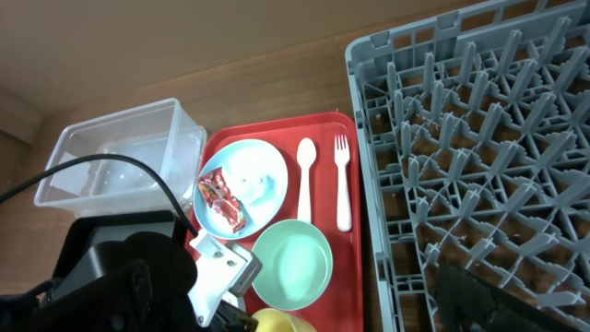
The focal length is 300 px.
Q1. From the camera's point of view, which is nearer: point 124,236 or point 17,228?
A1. Point 124,236.

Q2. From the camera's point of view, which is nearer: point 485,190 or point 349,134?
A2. Point 485,190.

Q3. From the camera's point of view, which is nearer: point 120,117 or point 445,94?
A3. Point 445,94.

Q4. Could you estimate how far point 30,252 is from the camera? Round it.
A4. 67cm.

